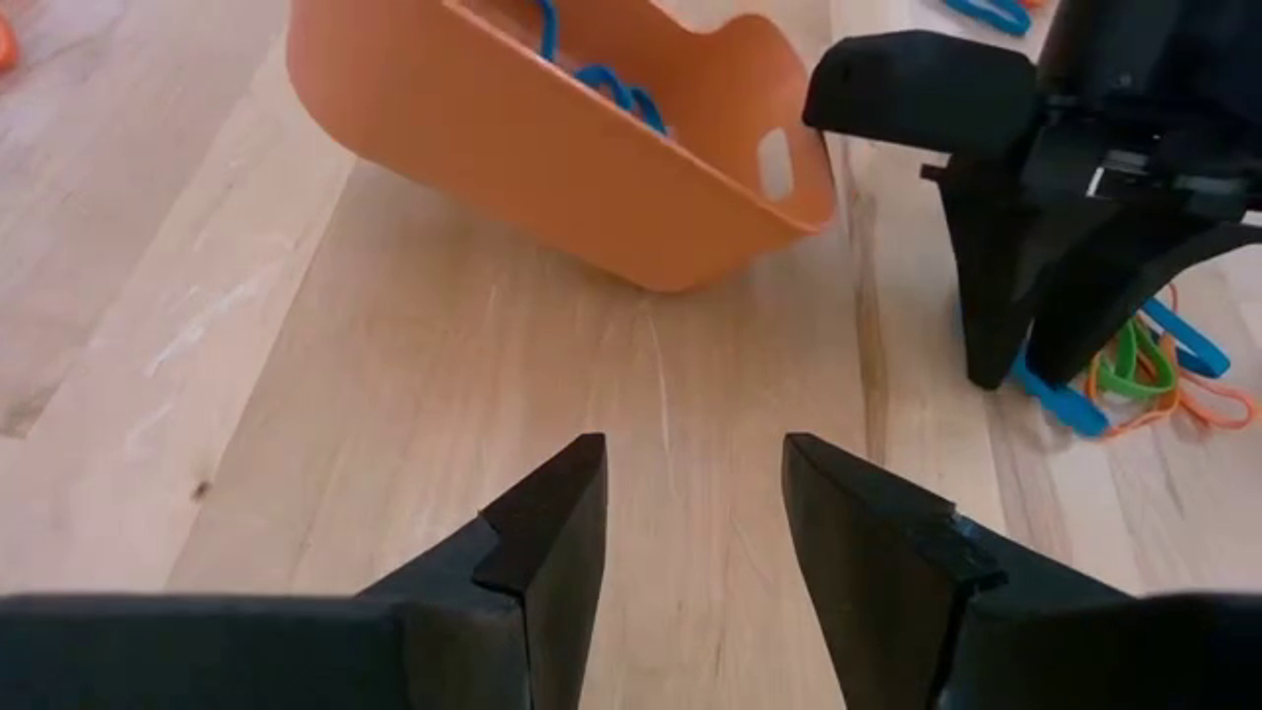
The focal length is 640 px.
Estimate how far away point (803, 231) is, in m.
0.176
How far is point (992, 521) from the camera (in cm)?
20.5
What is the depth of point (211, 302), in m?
0.188
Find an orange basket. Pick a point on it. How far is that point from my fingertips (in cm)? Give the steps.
Where the fingertips would meet: at (695, 472), depth ≈ 11.0 cm
Orange basket: at (572, 146), depth ≈ 15.6 cm
Forward = object depth - fingertip depth = 15.6 - 11.0 = 4.6 cm
Right of the fingertips ≈ -2.6 cm
Down from the fingertips ≈ -7.1 cm
Straight-line distance = √(forward² + right² + down²) = √(4.6² + (-2.6)² + (-7.1)²) = 8.9 cm
